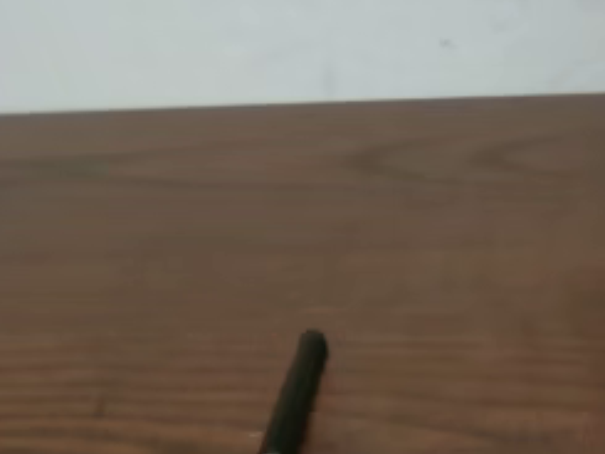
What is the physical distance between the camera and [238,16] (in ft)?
1.913

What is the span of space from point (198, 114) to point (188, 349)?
0.271 meters

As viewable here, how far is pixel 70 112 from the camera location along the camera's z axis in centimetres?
64.7

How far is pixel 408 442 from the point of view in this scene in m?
0.326

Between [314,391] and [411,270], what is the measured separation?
0.102 meters

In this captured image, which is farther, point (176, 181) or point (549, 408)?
point (176, 181)

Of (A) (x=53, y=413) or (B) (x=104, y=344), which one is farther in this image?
(B) (x=104, y=344)

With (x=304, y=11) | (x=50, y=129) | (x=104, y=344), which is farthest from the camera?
(x=50, y=129)

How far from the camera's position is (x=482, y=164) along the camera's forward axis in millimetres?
513

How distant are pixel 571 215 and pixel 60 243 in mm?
297

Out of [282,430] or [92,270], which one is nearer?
[282,430]

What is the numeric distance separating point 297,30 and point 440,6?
4.09 inches

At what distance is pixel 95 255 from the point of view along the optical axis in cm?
47.4

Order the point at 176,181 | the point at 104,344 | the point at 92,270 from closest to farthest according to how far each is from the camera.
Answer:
the point at 104,344, the point at 92,270, the point at 176,181

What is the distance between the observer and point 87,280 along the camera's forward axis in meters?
0.456

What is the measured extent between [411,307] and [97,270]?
6.97 inches

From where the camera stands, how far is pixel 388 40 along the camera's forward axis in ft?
1.888

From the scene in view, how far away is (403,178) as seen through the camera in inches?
20.01

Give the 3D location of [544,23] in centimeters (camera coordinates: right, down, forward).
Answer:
(17.2, -14.5, 54.9)

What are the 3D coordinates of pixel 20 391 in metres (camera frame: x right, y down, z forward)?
(-0.125, 0.074, 0.386)

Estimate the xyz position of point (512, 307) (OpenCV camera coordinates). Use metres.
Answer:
(0.104, 0.040, 0.388)

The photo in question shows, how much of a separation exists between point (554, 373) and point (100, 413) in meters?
0.200

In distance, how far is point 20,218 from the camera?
20.45 inches
